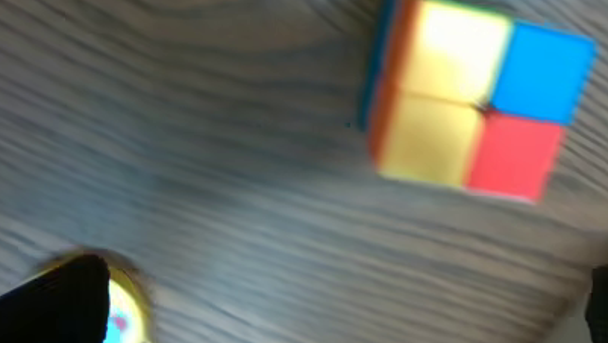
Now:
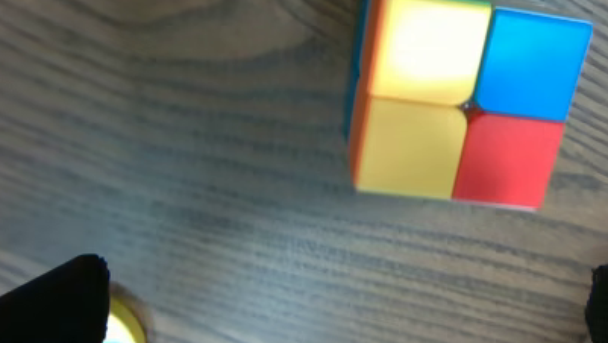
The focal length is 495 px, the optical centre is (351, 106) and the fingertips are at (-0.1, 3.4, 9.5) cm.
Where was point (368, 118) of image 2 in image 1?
[393, 109]
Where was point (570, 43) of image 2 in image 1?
[575, 55]
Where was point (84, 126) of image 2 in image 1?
[107, 104]
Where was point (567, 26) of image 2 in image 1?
[573, 41]
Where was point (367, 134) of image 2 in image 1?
[391, 123]
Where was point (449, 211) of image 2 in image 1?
[444, 203]
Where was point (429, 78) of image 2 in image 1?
[451, 78]
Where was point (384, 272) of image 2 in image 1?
[378, 257]
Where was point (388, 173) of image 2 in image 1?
[406, 161]
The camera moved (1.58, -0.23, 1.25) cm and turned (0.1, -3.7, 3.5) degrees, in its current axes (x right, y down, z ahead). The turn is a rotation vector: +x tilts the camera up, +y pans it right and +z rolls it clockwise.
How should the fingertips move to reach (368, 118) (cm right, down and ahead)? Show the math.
Same point in image 1: (393, 109)
Lens distortion: small
With the camera's turn undone = (393, 109) rotated by (-0.1, 3.7, -3.5) degrees = (426, 106)
Parallax in x = 426 - 368 = 58 px
Pixels from centre = 426 - 351 = 75 px
Depth = (focal length * move right - pixels from centre * move ahead) / parallax = (495 * 1.58 - 75 * 1.25) / 58 = (782.1 - 93.75) / 58 = 688.35 / 58 = 11.9 cm
Right of the camera = (x - centre x) * depth / focal length = (368 - 351) * 11.9 / 495 = 0.4 cm
Down from the camera = (y - centre y) * depth / focal length = (118 - 106) * 11.9 / 495 = 0.3 cm
From the fingertips = (right, down, depth) - fingertips = (0.4, 0.3, 11.9) - (-0.1, 3.4, 9.5) = (0.5, -3.1, 2.4) cm
Between the fingers? no
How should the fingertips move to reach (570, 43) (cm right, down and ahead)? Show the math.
Same point in image 1: (575, 55)
Lens distortion: small
With the camera's turn undone = (575, 55) rotated by (-0.1, 3.7, -3.5) degrees = (611, 39)
Parallax in x = 611 - 570 = 41 px
Pixels from centre = 611 - 351 = 260 px
Depth = (focal length * move right - pixels from centre * move ahead) / parallax = (495 * 1.58 - 260 * 1.25) / 41 = (782.1 - 325) / 41 = 457.1 / 41 = 11.1 cm
Right of the camera = (x - centre x) * depth / focal length = (570 - 351) * 11.1 / 495 = 4.9 cm
Down from the camera = (y - centre y) * depth / focal length = (43 - 106) * 11.1 / 495 = -1.4 cm
From the fingertips = (right, down, depth) - fingertips = (4.9, -1.4, 11.1) - (-0.1, 3.4, 9.5) = (5.0, -4.8, 1.6) cm
Between the fingers? no
